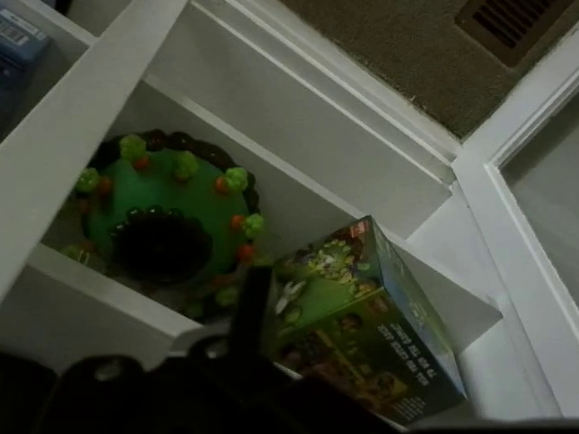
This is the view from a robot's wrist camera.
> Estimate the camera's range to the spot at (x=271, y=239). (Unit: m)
0.660 m or so.
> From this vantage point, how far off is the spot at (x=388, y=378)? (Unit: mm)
That's 614 mm.
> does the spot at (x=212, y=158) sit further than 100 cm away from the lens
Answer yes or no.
no
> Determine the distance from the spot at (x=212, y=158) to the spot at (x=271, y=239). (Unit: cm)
roughly 12.1 cm
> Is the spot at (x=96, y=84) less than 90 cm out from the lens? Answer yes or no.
yes
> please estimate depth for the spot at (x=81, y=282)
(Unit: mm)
About 345 mm.
